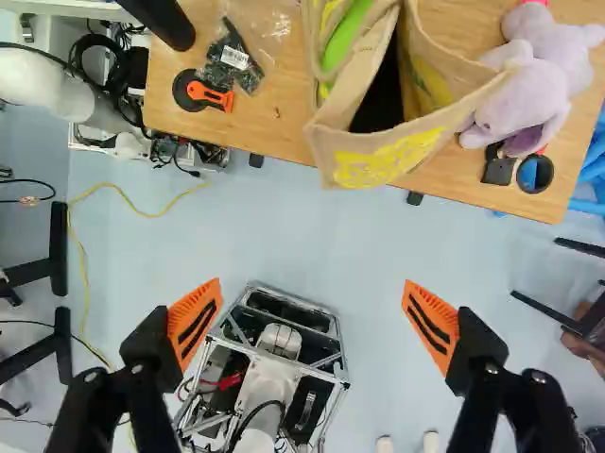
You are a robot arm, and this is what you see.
The spot at 58,233 sits 131 centimeters from the camera.
The tabletop near 274,136 sits 54 centimeters from the camera.
The bag near 379,160 sits 31 centimeters from the camera.
The spot at 401,440 sits 153 centimeters from the camera.
The spot at 440,251 sits 130 centimeters from the camera.
The spot at 539,305 sits 116 centimeters from the camera.
Looking through the camera, the spot at 247,222 is about 129 centimeters away.
